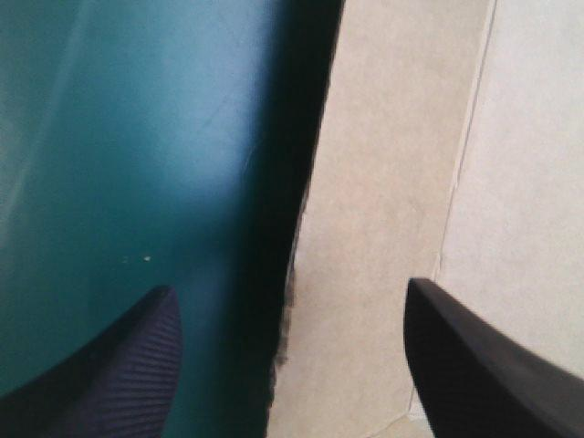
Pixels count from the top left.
### Checking: how far is pixel (206, 323) from pixel (110, 51)? Use cm. Digits only.
10.9

### From this vantage point, how far off is pixel (206, 323)? Use cm. Digits only.
18.3

### Given 10 cm, is pixel (101, 105) nearer the camera than that?
no

### Let me know how far beyond pixel (110, 51) pixel (543, 269) sits along the viewing direction. Use cm. Digits only.
7.1

### From this vantage point, how far off is pixel (248, 226)? Use cm. Digits only.
18.3

### Give the depth of pixel (143, 121) relative to the camera. Use cm. Digits only.
16.7

### Let me know the depth of pixel (220, 318). Use cm. Digits only.
18.5

